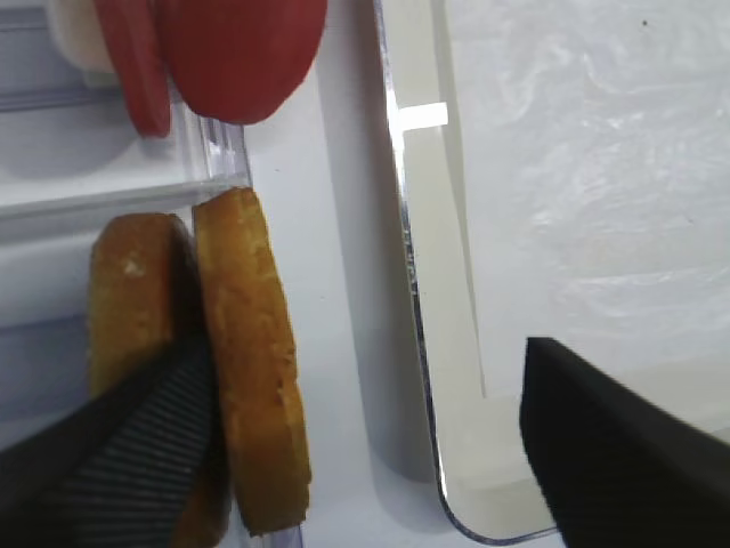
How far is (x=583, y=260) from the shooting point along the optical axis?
251mm

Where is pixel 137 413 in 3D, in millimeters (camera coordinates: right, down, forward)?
(-35, 25, 86)

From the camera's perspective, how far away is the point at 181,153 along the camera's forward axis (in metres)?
0.215

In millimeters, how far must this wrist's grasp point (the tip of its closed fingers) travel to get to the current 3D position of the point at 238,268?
39

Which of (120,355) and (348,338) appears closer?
(120,355)

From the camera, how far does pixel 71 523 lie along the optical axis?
66 mm

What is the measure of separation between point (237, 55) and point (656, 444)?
0.146 metres

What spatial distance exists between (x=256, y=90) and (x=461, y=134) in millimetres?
99

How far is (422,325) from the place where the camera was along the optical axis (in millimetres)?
218

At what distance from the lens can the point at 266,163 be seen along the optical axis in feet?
0.729

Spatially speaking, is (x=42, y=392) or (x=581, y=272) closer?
(x=42, y=392)

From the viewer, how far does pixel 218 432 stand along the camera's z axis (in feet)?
0.412

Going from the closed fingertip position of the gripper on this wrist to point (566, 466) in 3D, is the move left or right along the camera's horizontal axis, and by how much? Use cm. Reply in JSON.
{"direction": "right", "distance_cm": 3.4}

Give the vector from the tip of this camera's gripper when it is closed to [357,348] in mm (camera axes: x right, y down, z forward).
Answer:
(-5, 14, 113)

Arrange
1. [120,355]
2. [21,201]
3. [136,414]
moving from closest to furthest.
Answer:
1. [136,414]
2. [120,355]
3. [21,201]

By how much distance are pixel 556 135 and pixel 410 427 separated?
0.464 feet

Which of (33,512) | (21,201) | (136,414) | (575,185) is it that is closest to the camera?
(33,512)

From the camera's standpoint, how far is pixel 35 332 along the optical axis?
208 mm

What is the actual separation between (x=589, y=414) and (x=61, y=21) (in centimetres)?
16.0

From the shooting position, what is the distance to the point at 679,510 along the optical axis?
65mm

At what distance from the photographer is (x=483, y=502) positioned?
24.0 centimetres

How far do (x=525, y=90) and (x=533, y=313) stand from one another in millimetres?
97

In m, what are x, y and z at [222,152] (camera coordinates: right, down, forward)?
(-0.056, -0.037, 0.218)

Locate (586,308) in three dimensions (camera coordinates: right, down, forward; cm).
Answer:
(9.9, 2.7, 25.3)

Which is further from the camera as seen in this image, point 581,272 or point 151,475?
point 581,272

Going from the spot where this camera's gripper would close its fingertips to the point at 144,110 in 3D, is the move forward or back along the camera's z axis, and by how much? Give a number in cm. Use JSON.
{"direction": "forward", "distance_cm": 3.4}

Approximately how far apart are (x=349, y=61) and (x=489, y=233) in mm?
93
